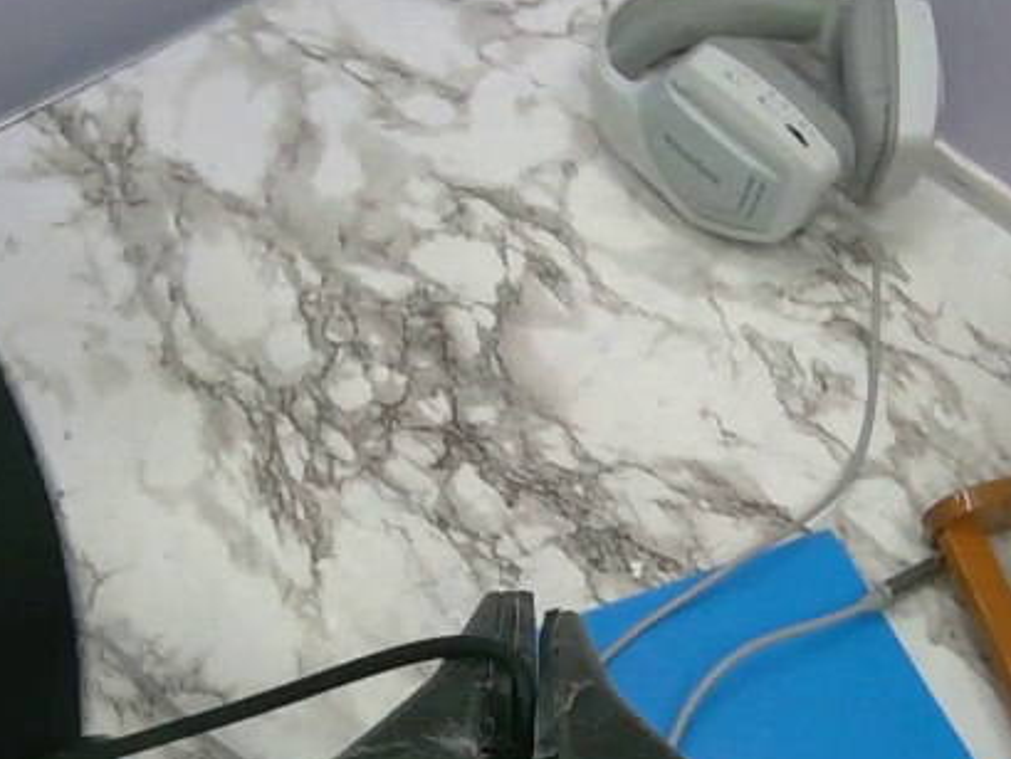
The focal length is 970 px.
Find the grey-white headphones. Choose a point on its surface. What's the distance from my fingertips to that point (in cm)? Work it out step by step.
Where the fingertips would meet: pixel (547, 634), depth ~ 14.9 cm
Grey-white headphones: pixel (730, 134), depth ~ 47.8 cm
Forward = object depth - fingertip depth = 47.8 - 14.9 = 32.9 cm
Right of the fingertips ~ 7.7 cm
Down from the fingertips ~ -20.3 cm
Total distance = sqrt(forward**2 + right**2 + down**2) = sqrt(32.9**2 + 7.7**2 + (-20.3)**2) = 39.4 cm
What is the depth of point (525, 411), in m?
0.491
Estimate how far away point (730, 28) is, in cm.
60.3
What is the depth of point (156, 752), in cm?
40.8
